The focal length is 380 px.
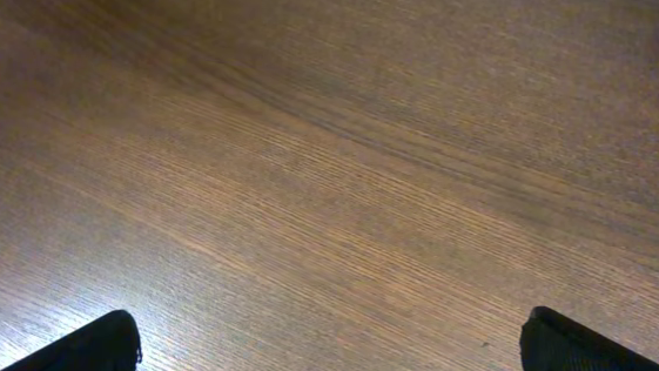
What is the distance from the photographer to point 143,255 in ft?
0.85

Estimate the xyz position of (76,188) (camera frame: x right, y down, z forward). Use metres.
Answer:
(-0.182, 0.002, 0.277)

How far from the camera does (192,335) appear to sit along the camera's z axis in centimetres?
24.5

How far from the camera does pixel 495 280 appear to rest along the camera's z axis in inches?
8.98

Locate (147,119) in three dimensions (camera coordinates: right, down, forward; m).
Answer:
(-0.132, -0.048, 0.281)

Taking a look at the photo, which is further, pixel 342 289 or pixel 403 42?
pixel 403 42

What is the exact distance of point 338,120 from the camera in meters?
0.26

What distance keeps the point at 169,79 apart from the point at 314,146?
122mm

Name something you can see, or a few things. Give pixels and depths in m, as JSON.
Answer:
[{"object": "wood-grain counter", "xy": [349, 160], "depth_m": 0.255}]

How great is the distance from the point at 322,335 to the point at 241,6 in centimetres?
24.2

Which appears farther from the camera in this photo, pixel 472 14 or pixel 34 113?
pixel 34 113

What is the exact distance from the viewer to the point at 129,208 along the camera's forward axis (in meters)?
0.27

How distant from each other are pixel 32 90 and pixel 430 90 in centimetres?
30.0

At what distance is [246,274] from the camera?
248 mm

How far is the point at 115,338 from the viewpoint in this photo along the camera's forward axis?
0.277 feet

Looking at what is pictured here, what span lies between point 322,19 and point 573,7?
0.17m

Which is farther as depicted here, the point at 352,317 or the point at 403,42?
the point at 403,42

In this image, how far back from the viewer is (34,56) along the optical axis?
0.30 m
